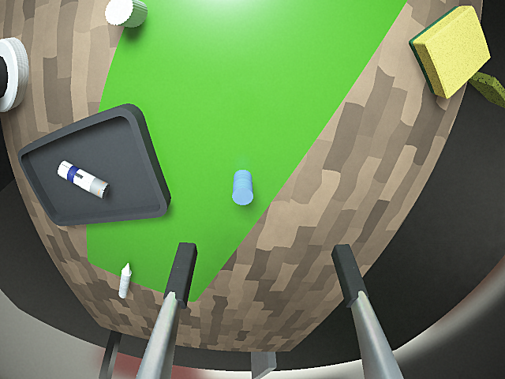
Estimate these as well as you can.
Input: Do we move right or left to line up with the cap located at column 126, row 13?
Output: It's left for the cap located at column 126, row 13.
Input: Along the tool's pointing axis, how far past the tip is the marker located at column 125, row 281, in mm?
Output: 91 millimetres ahead.
Input: Does the sponge located at column 450, row 50 appear on the left or right relative to the tool tip?
Output: Looks like right.
